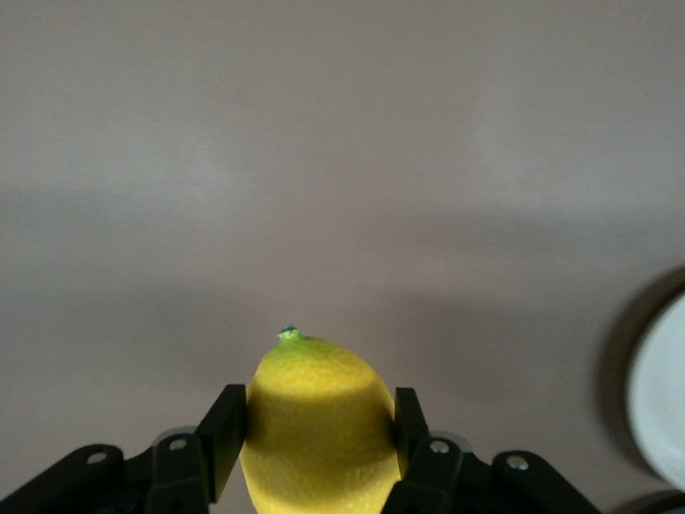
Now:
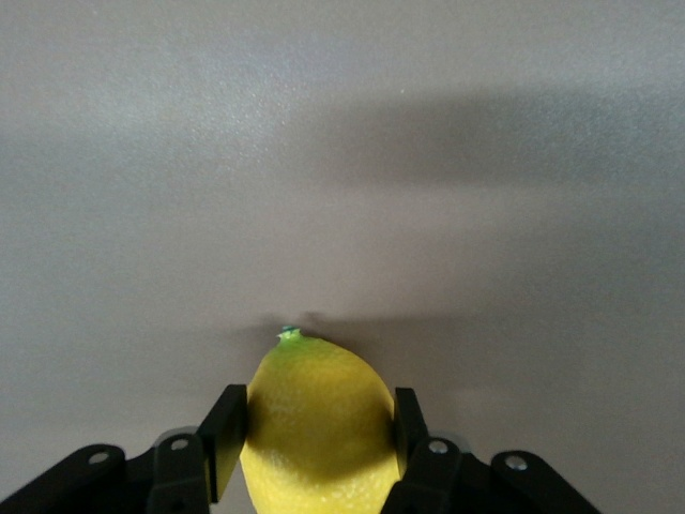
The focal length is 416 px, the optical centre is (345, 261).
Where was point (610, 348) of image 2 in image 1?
hidden
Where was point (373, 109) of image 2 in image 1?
[165, 218]
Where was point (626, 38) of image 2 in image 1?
[281, 200]
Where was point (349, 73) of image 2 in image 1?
[154, 200]
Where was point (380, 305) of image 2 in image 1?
[165, 317]
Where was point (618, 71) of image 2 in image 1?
[278, 214]
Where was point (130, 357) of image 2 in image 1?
[19, 336]
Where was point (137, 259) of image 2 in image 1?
[34, 279]
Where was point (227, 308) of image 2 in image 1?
[81, 311]
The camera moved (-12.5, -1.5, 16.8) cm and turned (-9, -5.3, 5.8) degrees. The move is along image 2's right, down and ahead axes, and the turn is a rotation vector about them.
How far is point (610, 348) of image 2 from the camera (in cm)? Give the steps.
Same point in image 1: hidden, so can't triangulate
Estimated depth: about 17.7 cm
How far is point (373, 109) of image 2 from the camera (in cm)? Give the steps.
Same point in image 1: (165, 218)
Lens distortion: small
With the camera's turn undone = (165, 218) rotated by (9, 5.3, -5.8) degrees = (199, 170)
Shift in x = 199 - 373 = -174 px
Pixels from centre = 199 - 345 = -146 px
Depth = (focal length * move right - pixels from centre * move ahead) / shift = (416 * (-12.5) - (-146) * 16.8) / (-174) = (-5200 - (-2452.8)) / (-174) = -2747.2 / (-174) = 15.8 cm
